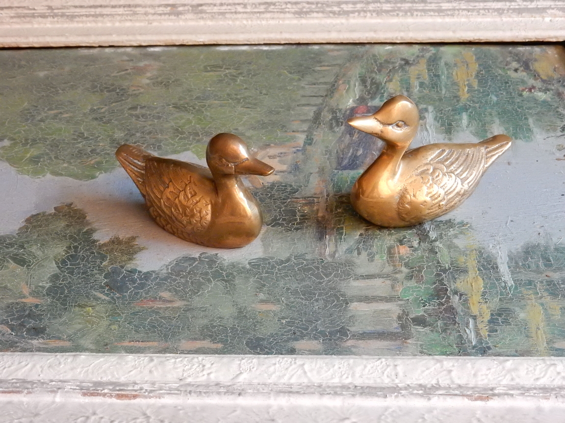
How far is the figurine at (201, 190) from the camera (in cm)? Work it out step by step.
Edge pixels: (123, 168), (274, 168)
True span ≈ 7.4 cm
Apparent span = 274 - 123 = 151 px
Focal length ≈ 980 px
Distance = focal length · true span / apparent span = 980 · 7.4 / 151 = 48.0 cm
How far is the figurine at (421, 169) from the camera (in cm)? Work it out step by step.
Edge pixels: (352, 203), (510, 138)
True span ≈ 8.5 cm
Apparent span = √((510 - 352)² + (203 - 138)²) = 171 px
Distance = focal length · true span / apparent span = 980 · 8.5 / 171 = 48.7 cm
